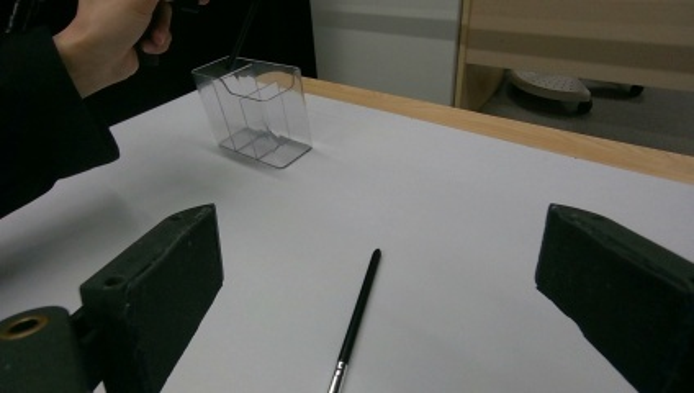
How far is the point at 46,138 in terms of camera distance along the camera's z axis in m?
0.298

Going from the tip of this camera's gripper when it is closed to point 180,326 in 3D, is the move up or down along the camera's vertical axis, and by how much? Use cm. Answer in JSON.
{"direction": "down", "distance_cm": 2.1}

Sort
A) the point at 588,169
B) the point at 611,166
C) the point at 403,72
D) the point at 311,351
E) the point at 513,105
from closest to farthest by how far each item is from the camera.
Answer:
the point at 311,351
the point at 588,169
the point at 611,166
the point at 403,72
the point at 513,105

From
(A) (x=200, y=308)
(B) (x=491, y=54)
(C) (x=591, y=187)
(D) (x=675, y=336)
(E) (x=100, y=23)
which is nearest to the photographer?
(D) (x=675, y=336)

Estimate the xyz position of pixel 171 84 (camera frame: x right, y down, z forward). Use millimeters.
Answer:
(-590, -376, 1192)

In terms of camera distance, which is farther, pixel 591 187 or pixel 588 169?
pixel 588 169

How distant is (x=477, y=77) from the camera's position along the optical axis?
163.3cm

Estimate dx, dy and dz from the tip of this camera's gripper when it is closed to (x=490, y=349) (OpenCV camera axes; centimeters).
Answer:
(8.3, 9.2, 11.5)

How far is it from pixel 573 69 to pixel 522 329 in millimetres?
1320

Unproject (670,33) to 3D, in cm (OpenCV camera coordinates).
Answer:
(95.2, -47.8, 104.3)

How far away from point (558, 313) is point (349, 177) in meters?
0.229

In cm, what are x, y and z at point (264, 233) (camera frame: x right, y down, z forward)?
(-7.7, 3.5, 33.3)

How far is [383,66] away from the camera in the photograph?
1.657 m

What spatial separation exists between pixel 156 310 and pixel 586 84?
2.254 m

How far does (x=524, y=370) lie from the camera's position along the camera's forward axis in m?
0.215

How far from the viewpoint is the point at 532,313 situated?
0.244m

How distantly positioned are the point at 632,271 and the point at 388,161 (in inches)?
13.66

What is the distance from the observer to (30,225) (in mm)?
374

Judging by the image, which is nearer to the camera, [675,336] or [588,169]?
[675,336]

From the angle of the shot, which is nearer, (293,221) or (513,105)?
(293,221)

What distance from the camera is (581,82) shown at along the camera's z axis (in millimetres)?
1701

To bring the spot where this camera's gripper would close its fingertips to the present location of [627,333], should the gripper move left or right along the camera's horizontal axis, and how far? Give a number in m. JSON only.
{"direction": "right", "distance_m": 0.046}

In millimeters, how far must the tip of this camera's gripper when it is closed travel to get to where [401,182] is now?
268

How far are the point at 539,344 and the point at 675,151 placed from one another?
65.77 inches

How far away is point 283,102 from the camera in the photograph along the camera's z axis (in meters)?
0.384

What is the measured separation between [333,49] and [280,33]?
0.306 m

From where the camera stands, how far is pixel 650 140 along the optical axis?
4.808ft
